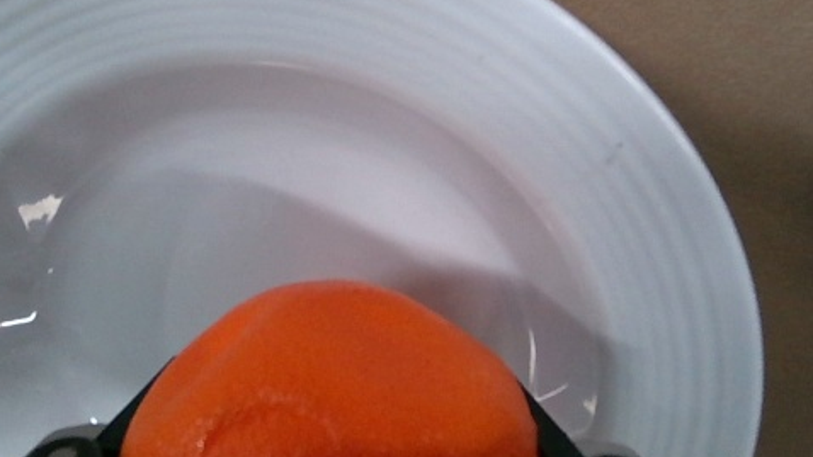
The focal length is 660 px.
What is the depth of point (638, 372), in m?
0.143
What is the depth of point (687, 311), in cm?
13.4
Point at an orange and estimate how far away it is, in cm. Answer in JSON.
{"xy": [330, 415], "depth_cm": 9.7}
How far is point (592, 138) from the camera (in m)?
0.124
